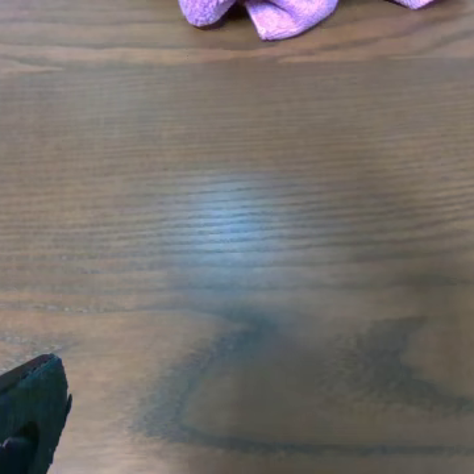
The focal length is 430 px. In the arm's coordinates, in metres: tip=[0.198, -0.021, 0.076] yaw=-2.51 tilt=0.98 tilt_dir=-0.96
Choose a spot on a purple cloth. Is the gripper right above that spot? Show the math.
Purple cloth: at (274, 21)
Where the gripper would land: (263, 439)
Offset right in the image ≈ 0.004 m
Offset up in the image ≈ 0.255 m
Image right, in the arm's axes = (cos(yaw), sin(yaw)) = (cos(-2.51), sin(-2.51)) = (-0.807, -0.590)
Image up, in the arm's axes = (-sin(yaw), cos(yaw)) = (0.590, -0.807)
Move = offset right × image right + offset up × image up = 0.004 × (-0.807, -0.590) + 0.255 × (0.590, -0.807) = (0.147, -0.208) m
Target = tip + move = (0.198, -0.021) + (0.147, -0.208) = (0.345, -0.229) m
Length of the move = √(0.147² + (-0.208)²) = 0.255 m
Lined up (within 0.02 m)? 0.255 ≥ 0.02, so no
